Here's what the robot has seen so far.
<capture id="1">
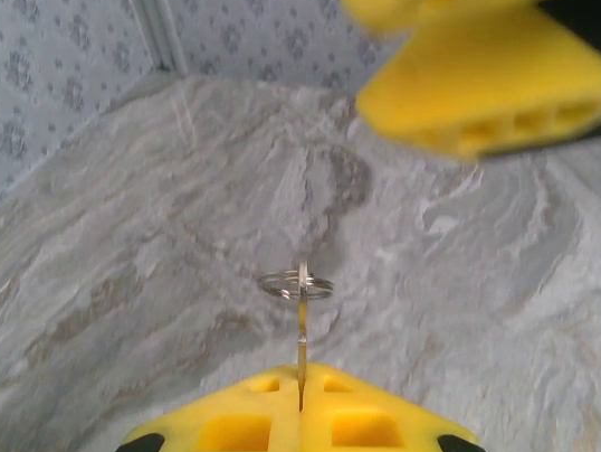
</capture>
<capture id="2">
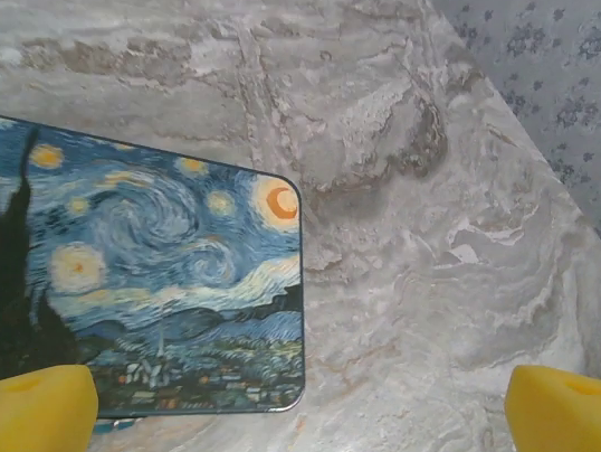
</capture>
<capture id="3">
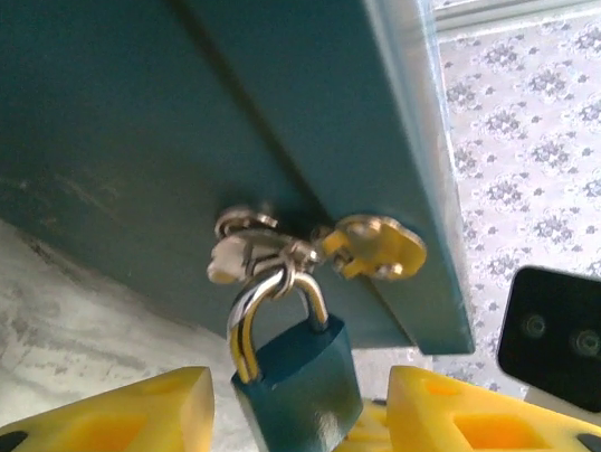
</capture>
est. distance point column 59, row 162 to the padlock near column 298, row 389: 56 mm.
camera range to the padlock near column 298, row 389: 79 mm.
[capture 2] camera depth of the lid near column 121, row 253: 202 mm.
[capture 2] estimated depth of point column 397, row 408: 330 mm.
